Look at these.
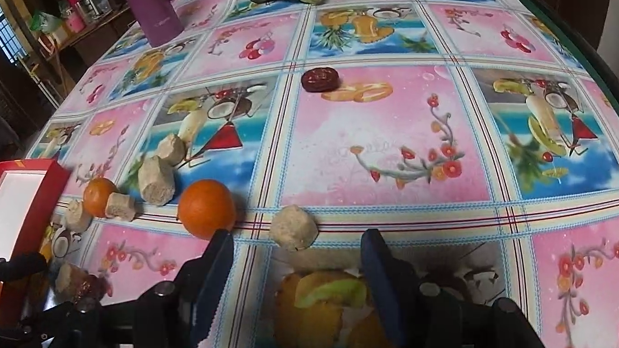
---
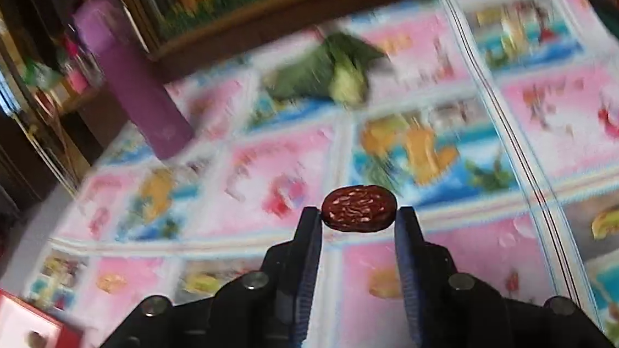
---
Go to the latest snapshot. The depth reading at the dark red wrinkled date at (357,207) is 12.1 centimetres.
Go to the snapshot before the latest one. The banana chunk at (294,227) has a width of 2.4 centimetres.
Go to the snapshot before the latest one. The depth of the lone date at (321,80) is 19.9 centimetres.
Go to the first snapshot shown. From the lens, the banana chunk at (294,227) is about 13.3 centimetres away.
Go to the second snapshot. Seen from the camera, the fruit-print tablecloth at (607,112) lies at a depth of 23.1 centimetres.
